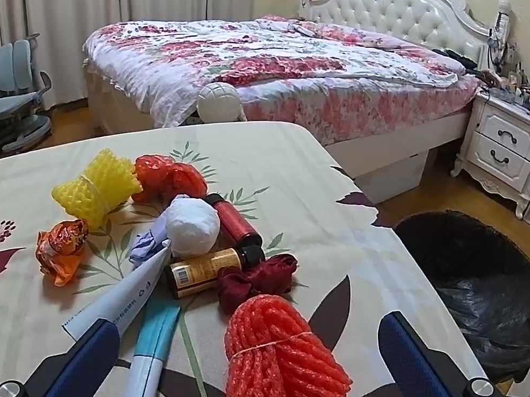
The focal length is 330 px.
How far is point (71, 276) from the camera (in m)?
0.22
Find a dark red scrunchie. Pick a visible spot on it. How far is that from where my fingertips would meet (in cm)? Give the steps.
Where the fingertips would meet: at (244, 314), depth ~ 13.1 cm
Dark red scrunchie: at (271, 275), depth ~ 22.7 cm
Forward = object depth - fingertip depth = 22.7 - 13.1 = 9.6 cm
Right of the fingertips ~ 1.9 cm
Down from the fingertips ~ -0.2 cm
Total distance = sqrt(forward**2 + right**2 + down**2) = sqrt(9.6**2 + 1.9**2 + (-0.2)**2) = 9.8 cm
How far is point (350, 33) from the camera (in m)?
1.67
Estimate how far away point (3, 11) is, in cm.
167.3
